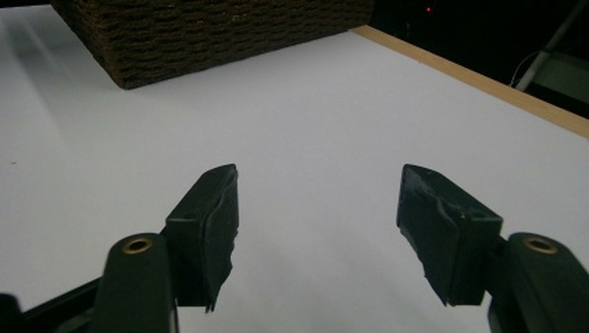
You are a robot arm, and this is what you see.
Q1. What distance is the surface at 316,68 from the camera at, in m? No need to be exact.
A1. 0.36 m

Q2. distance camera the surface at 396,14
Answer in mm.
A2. 1721 mm

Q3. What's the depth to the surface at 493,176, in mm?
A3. 254 mm

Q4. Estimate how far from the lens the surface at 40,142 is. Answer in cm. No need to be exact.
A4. 23 cm

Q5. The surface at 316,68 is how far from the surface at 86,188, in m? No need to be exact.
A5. 0.26 m

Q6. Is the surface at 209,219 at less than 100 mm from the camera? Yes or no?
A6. yes

